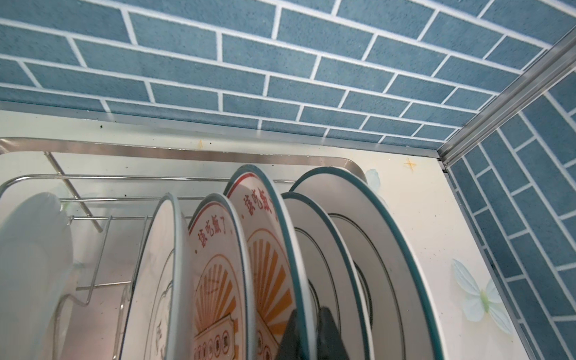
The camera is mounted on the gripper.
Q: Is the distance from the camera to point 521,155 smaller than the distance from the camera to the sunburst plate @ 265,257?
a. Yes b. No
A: b
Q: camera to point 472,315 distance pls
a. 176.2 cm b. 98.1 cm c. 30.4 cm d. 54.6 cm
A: c
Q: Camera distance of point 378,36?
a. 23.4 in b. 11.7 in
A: b
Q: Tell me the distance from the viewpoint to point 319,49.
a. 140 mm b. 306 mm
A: b
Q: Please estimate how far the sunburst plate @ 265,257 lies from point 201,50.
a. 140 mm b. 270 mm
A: b
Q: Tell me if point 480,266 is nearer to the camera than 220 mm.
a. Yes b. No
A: b
